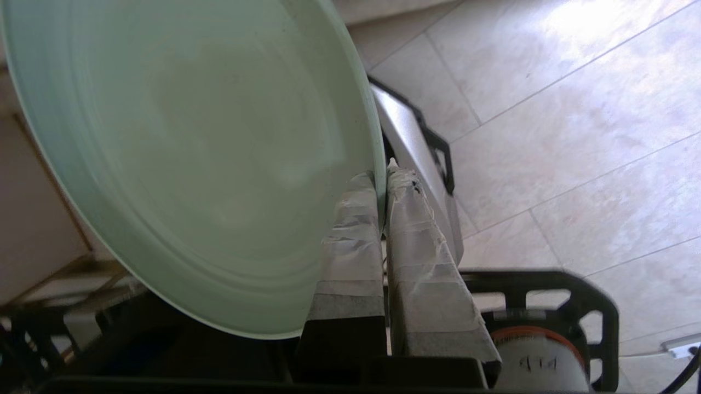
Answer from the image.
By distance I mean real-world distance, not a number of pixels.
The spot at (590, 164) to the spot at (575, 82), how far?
Straight line: 26 centimeters.
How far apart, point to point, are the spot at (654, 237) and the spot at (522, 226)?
Roughly 40 centimeters in a straight line.
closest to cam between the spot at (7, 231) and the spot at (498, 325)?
The spot at (498, 325) sits closer.
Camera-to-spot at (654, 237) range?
Around 112 centimeters.
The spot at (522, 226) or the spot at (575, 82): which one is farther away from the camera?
The spot at (522, 226) is deeper.
